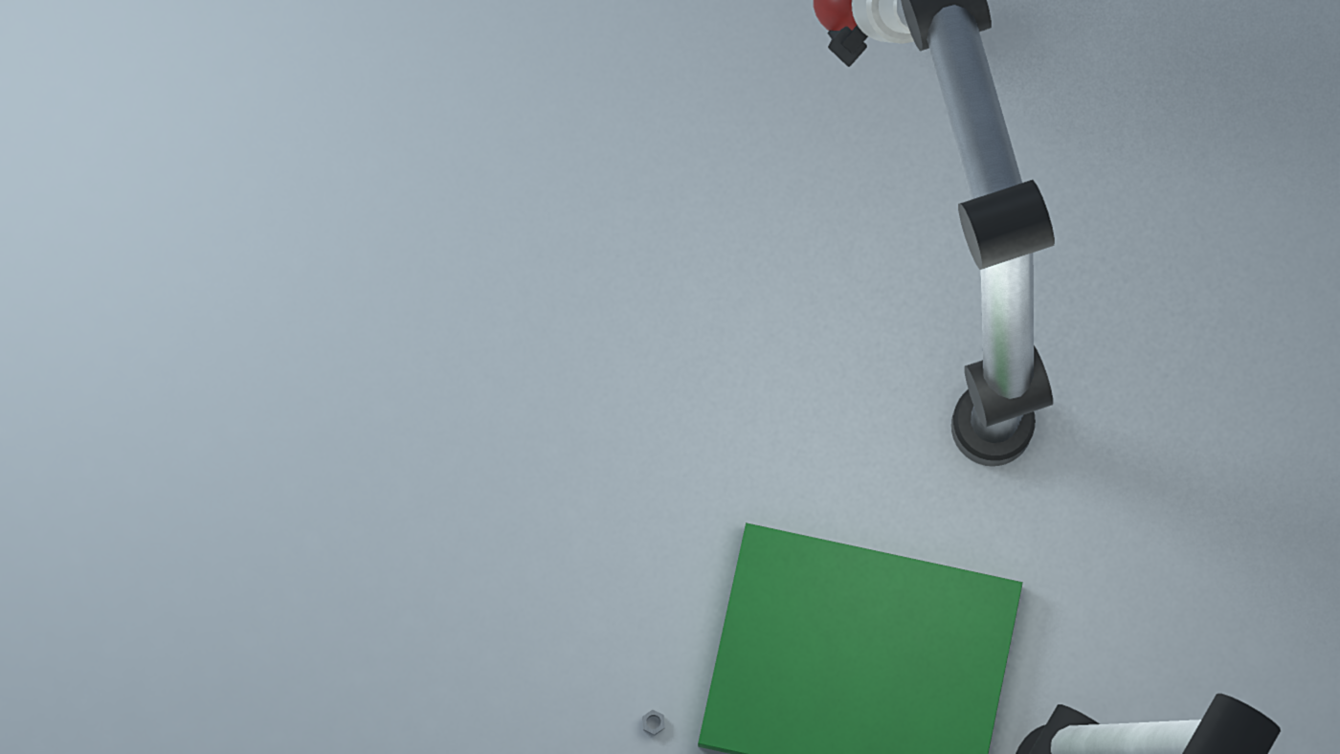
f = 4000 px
range pixel (663, 121) to the nut at (647, 717):
0.55 m
camera-to-pixel (977, 222) distance:
3.13 m
viewer distance to the nut at (647, 717):
3.54 m
camera-to-pixel (1054, 370) distance:
3.61 m
line length pixel (977, 222) to pixel (725, 528):
0.55 m
